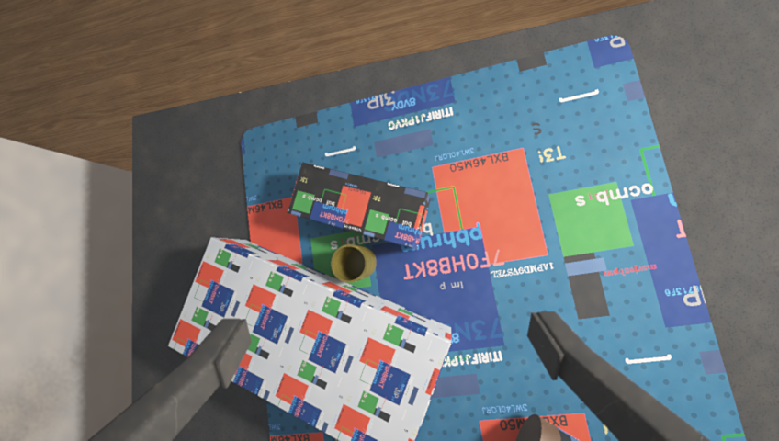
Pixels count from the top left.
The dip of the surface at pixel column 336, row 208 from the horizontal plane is 0°.
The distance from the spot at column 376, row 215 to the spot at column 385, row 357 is 11.8 cm.
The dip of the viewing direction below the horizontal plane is 77°.
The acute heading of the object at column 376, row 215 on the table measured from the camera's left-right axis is 16°.
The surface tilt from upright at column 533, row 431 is 0°.
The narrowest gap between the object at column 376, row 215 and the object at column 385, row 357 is 4.6 cm.
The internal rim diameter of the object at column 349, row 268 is 3.0 cm.
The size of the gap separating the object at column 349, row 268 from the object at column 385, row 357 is 0.8 cm.
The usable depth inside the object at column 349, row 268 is 3.4 cm.
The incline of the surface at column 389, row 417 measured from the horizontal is 0°.
